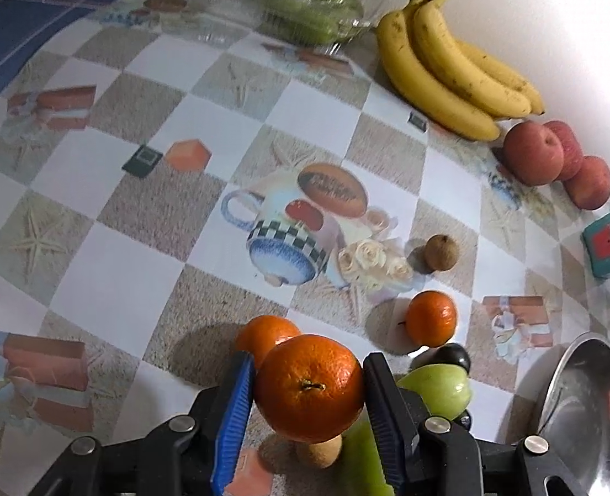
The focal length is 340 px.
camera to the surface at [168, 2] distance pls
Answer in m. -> Roughly 0.286 m.
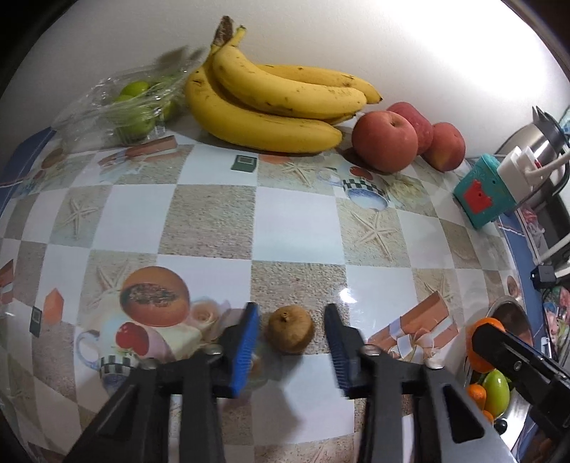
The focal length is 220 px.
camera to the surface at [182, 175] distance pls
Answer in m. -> Roughly 0.162 m.
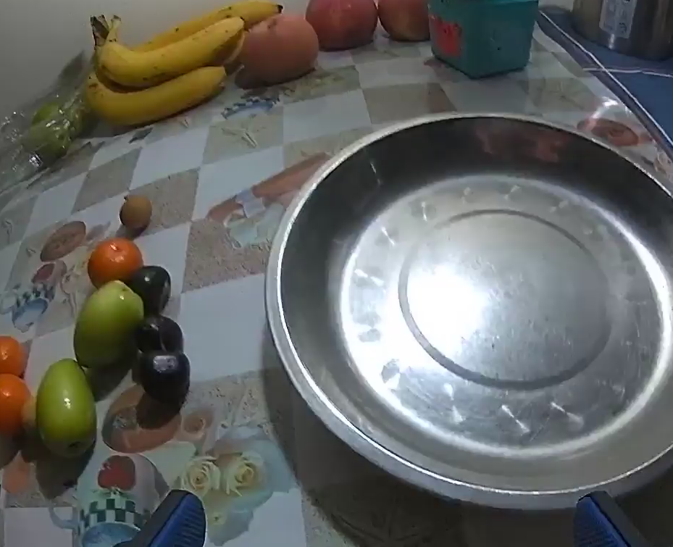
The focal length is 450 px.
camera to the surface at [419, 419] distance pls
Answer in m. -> Roughly 0.184 m.
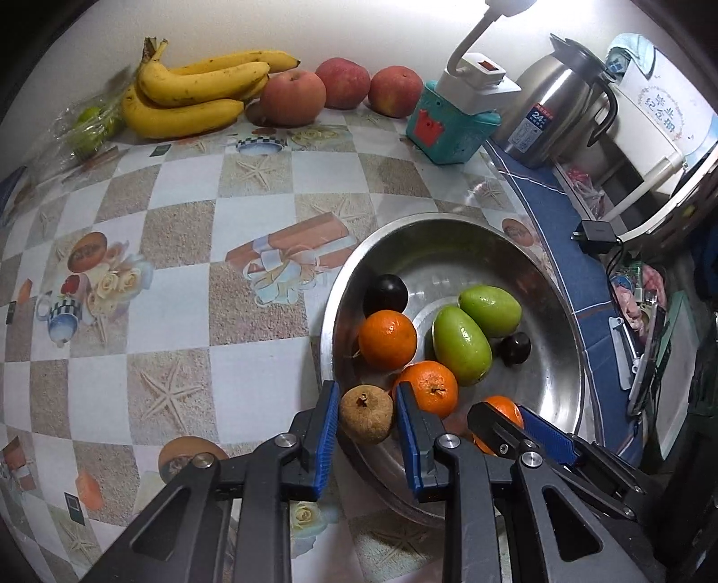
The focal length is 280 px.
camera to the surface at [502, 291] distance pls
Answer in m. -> Roughly 0.191 m.
